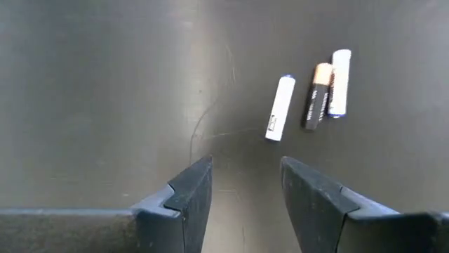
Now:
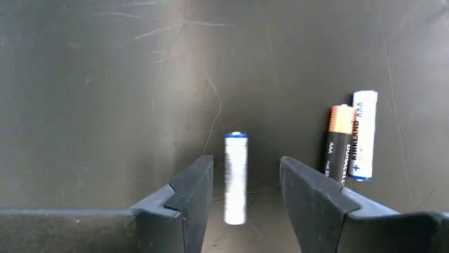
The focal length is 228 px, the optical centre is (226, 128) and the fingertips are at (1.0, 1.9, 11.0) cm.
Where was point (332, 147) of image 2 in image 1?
[315, 94]
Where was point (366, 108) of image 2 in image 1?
[342, 63]
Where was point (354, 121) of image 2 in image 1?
[332, 73]
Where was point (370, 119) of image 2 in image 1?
[344, 71]
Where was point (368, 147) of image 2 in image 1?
[341, 93]
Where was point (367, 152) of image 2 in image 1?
[340, 96]
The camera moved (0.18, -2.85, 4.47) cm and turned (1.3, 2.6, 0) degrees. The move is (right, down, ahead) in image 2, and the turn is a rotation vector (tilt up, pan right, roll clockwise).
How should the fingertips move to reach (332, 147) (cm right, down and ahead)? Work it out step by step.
Match in image 1: (315, 94)
Lens distortion: small
Without the rotation = (315, 94) rotated by (-1.3, -2.6, 0) degrees = (303, 100)
Shift in y = 100 − 147 = -47 px
Pixels from centre = 100 − 128 = -28 px
Depth = (focal length × move down − pixels from centre × move ahead) ÷ shift = (228 × (-2.85) − (-28) × 4.47) ÷ (-47) = (-649.8 − (-125.16)) ÷ (-47) = -524.64 ÷ (-47) = 11.2 cm
Right of the camera = (x − centre x) × depth ÷ focal length = (332 − 226) × 11.2 ÷ 228 = 5.2 cm
Down from the camera = (y − centre y) × depth ÷ focal length = (147 − 128) × 11.2 ÷ 228 = 0.9 cm
From the fingertips = (right, down, depth) − fingertips = (5.2, 0.9, 11.2) − (1.0, 1.9, 11.0) = (4.2, -1.0, 0.2) cm
Between the fingers? maybe
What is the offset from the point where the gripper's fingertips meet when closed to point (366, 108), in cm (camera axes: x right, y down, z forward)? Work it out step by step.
Match in image 1: (342, 63)
Lens distortion: small
Without the rotation = (342, 63) rotated by (-1.3, -2.6, 0) degrees = (329, 70)
Shift in y = 70 − 108 = -38 px
Pixels from centre = 70 − 128 = -58 px
Depth = (focal length × move down − pixels from centre × move ahead) ÷ shift = (228 × (-2.85) − (-58) × 4.47) ÷ (-38) = (-649.8 − (-259.26)) ÷ (-38) = -390.54 ÷ (-38) = 10.3 cm
Right of the camera = (x − centre x) × depth ÷ focal length = (366 − 226) × 10.3 ÷ 228 = 6.3 cm
Down from the camera = (y − centre y) × depth ÷ focal length = (108 − 128) × 10.3 ÷ 228 = -0.9 cm
From the fingertips = (right, down, depth) − fingertips = (6.3, -0.9, 10.3) − (1.0, 1.9, 11.0) = (5.3, -2.8, -0.7) cm
Between the fingers? no
